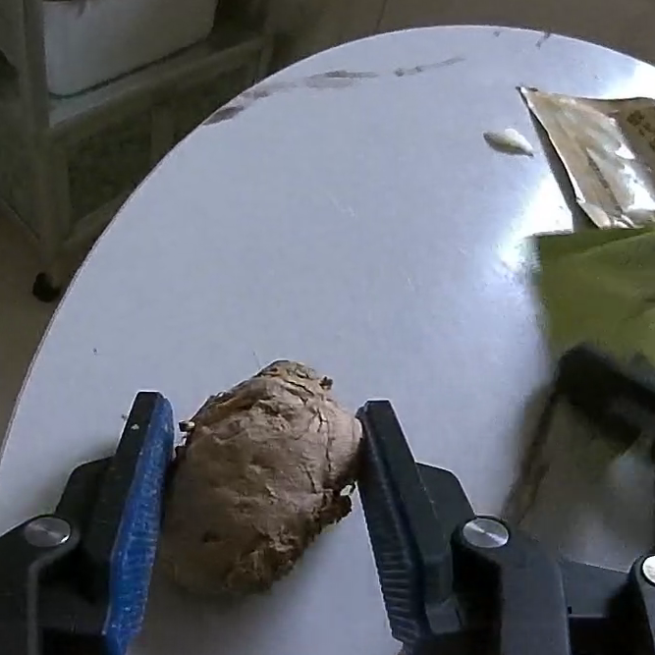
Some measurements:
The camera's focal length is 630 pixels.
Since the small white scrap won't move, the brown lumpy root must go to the right in the image to meet it.
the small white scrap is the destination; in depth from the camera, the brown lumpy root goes farther
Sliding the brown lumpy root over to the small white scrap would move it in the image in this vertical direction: up.
